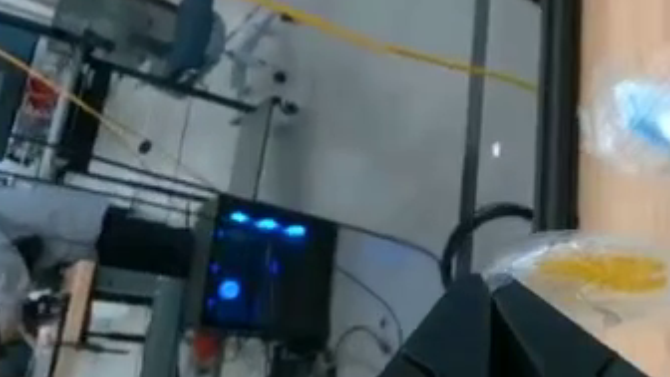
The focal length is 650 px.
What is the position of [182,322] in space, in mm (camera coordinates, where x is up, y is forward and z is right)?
(-477, 2396, -532)

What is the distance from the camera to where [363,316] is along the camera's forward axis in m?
2.201

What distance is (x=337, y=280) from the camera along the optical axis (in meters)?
2.420

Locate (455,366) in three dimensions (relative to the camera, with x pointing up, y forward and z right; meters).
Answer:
(-0.020, 0.071, 0.014)

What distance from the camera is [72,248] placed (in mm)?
2451

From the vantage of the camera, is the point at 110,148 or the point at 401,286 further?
the point at 110,148

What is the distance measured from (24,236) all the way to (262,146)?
1.107 meters

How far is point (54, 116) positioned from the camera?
275.2cm

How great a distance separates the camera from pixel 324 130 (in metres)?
2.839

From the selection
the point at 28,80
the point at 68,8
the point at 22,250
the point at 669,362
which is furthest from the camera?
the point at 68,8

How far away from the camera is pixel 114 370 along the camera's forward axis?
2.571m

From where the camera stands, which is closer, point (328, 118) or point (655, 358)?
point (655, 358)

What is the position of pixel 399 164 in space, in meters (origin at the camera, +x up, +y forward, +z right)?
(0.081, 2.202, 0.227)

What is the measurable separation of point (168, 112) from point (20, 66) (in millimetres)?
1109

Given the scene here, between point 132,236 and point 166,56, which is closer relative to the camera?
point 132,236

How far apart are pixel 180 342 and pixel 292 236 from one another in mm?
551

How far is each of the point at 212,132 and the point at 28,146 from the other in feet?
3.840

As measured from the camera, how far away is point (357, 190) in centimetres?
243.0

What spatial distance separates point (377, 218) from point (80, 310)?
3.319ft

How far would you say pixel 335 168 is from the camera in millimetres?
2648

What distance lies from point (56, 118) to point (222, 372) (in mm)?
1212

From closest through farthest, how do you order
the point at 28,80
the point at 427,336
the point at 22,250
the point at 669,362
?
1. the point at 427,336
2. the point at 669,362
3. the point at 22,250
4. the point at 28,80

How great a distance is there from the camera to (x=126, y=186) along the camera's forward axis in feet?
9.741
